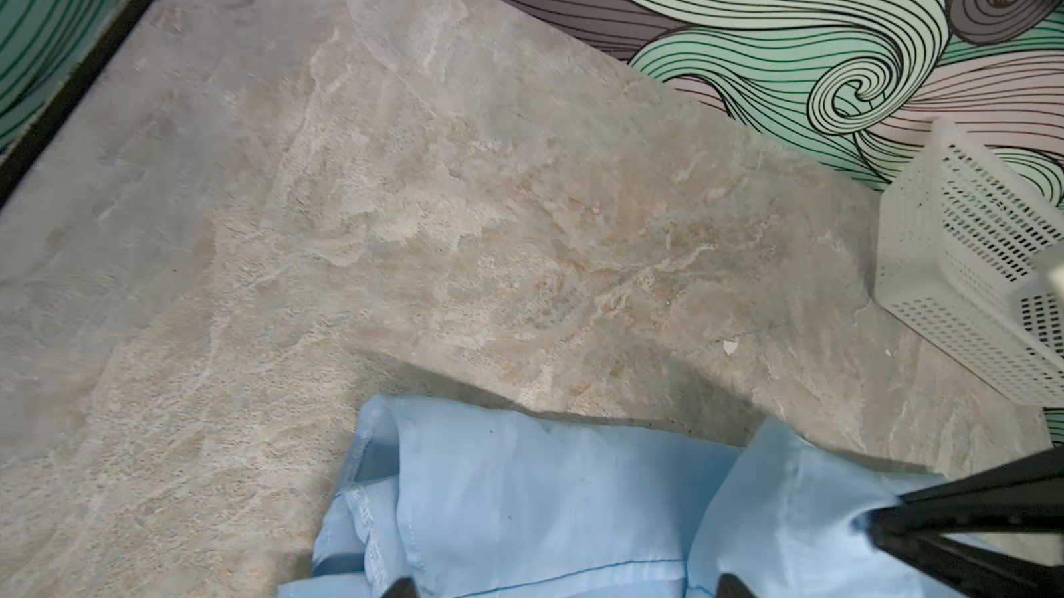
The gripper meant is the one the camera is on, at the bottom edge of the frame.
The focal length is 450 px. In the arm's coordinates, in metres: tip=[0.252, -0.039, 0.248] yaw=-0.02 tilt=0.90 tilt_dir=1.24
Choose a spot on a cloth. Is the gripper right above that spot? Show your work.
Cloth: pixel (564, 535)
Where the gripper would land: (444, 549)
Gap right in the picture ≈ 0.082 m
Gap up in the picture ≈ 0.005 m
Picture right, in the arm's axes = (cos(yaw), sin(yaw)) = (cos(-0.02), sin(-0.02)) = (1.000, -0.020)
Picture up, in the arm's axes = (-sin(yaw), cos(yaw)) = (0.020, 1.000)
Move = gap right × picture right + gap up × picture up = 0.082 × (1.000, -0.020) + 0.005 × (0.020, 1.000) = (0.082, 0.003) m
Target = tip + move = (0.252, -0.039) + (0.082, 0.003) = (0.334, -0.036) m
Length of the move = √(0.082² + 0.003²) = 0.082 m
Lined up (within 0.02 m)? 0.082 ≥ 0.02, so no
